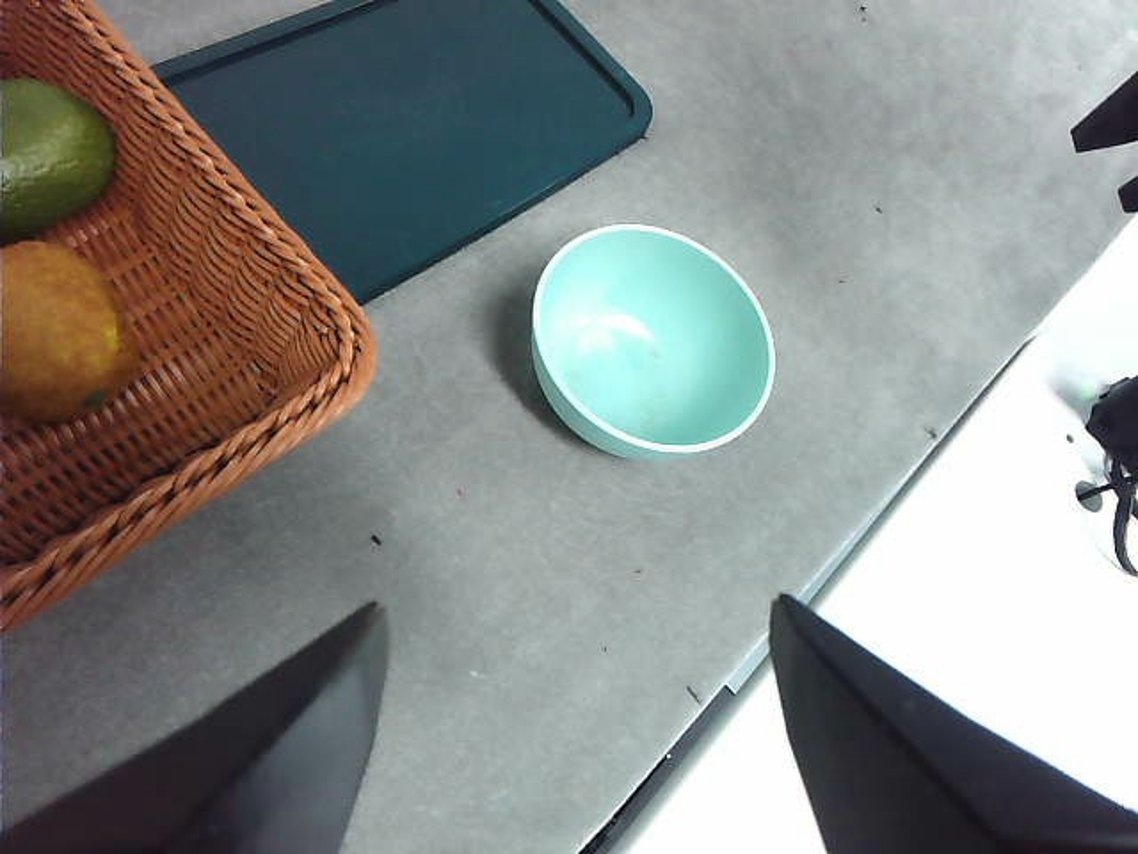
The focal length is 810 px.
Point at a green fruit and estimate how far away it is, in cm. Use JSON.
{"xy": [50, 152], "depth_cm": 32.1}
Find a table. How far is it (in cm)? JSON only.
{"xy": [534, 605], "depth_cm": 36.3}
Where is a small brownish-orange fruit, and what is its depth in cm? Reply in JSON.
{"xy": [57, 330], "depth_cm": 29.5}
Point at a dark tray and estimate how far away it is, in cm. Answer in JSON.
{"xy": [392, 125], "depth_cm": 44.2}
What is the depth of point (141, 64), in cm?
34.2
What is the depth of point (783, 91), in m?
0.558
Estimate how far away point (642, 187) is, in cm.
48.6
